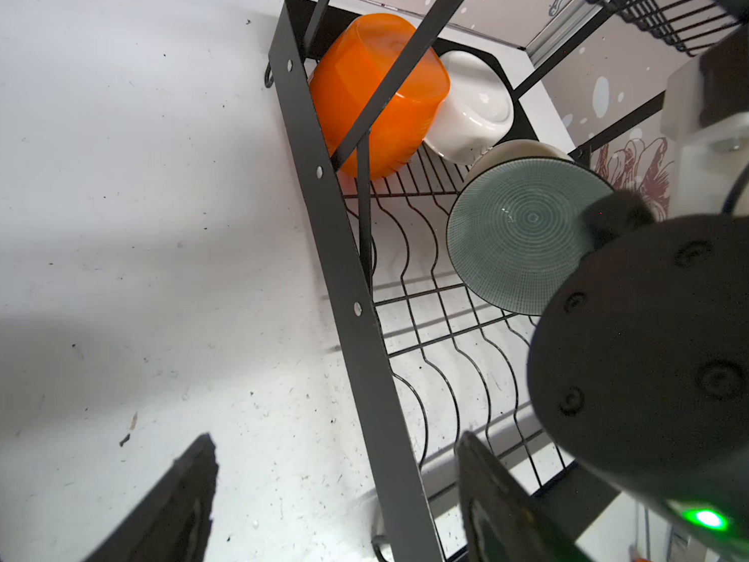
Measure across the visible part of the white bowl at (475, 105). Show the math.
Physical size ~ 10.8 cm
Opposite edges: (462, 164), (482, 60)
Apparent size = sqrt((482 - 462)**2 + (164 - 60)**2) = 106 px
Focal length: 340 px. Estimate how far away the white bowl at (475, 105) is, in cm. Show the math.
Depth = focal length * physical size / apparent size = 340 * 10.8 / 106 = 34.6 cm
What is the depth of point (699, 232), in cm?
7.8
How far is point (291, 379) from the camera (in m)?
0.240
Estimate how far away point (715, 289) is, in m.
0.069
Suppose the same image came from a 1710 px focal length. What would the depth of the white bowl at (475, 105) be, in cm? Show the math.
Depth = focal length * physical size / apparent size = 1710 * 10.8 / 106 = 174.2 cm
